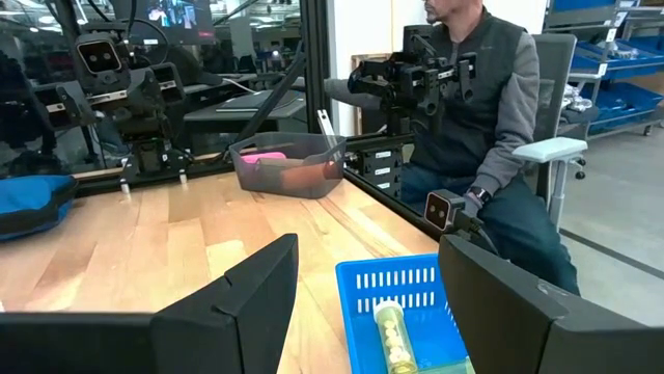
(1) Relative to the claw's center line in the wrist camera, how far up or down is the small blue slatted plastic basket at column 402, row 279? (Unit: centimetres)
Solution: 14.8 cm down.
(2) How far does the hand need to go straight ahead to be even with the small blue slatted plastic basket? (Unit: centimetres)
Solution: About 19.4 cm.
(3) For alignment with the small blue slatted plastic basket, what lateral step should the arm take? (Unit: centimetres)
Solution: 5.7 cm right.
